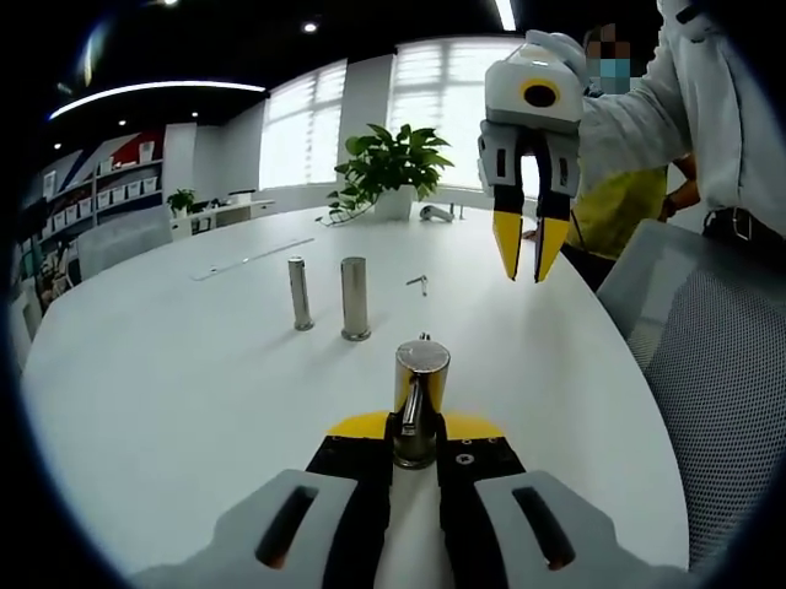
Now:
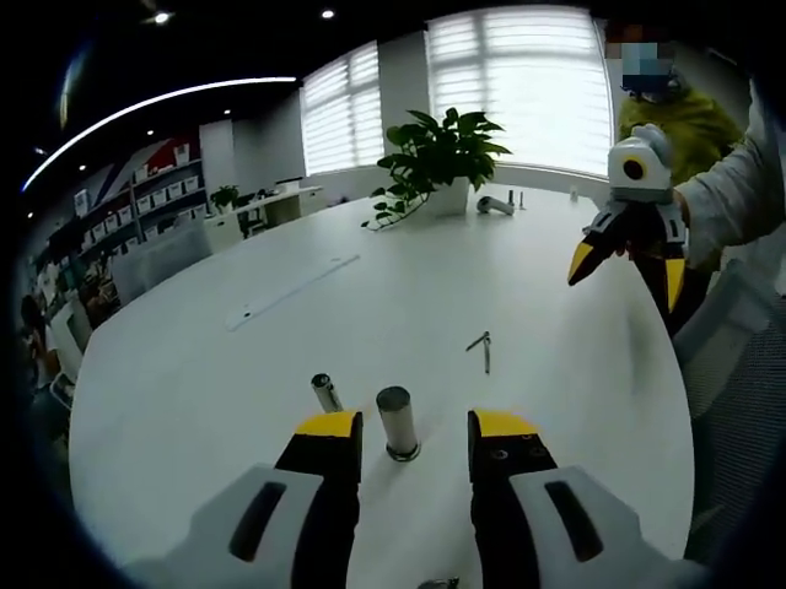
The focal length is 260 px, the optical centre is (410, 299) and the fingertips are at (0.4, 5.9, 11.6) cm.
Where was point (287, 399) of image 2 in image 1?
[246, 327]
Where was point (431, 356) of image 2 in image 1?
[378, 287]
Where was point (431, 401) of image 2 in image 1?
[379, 309]
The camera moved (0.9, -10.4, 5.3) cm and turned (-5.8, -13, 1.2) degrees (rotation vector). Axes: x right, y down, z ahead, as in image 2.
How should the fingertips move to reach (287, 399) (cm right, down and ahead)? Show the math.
In image 1: (246, 327)
Lens distortion: too large to triangulate
Estimated depth ≈ 21.4 cm
Right of the camera ≈ -11.7 cm
Down from the camera ≈ 9.5 cm
Offset = (right, down, depth) - fingertips = (-11.7, 9.5, 21.4) - (0.4, 5.9, 11.6) = (-12.1, 3.6, 9.8) cm
Between the fingers? no
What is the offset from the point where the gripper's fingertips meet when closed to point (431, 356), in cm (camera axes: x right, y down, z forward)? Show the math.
In image 1: (378, 287)
Lens distortion: small
With the camera's turn undone = (378, 287) rotated by (5.8, 13, -1.2) degrees = (437, 260)
Disparity in y = 260 - 356 = -96 px
Pixels from centre = 260 - 299 = -39 px
Depth = (focal length × move down - pixels from centre × move ahead) / disparity = (260 × (-10.4) - (-39) × 5.3) / (-96) = (-2704 - (-206.7)) / (-96) = -2497.3 / (-96) = 26.0 cm
Right of the camera = (x - centre x) × depth / focal length = (431 - 410) × 26.0 / 260 = 2.1 cm
Down from the camera = (y - centre y) × depth / focal length = (356 - 299) × 26.0 / 260 = 5.7 cm
Offset = (right, down, depth) - fingertips = (2.1, 5.7, 26.0) - (0.4, 5.9, 11.6) = (1.7, -0.2, 14.4) cm
Between the fingers? no
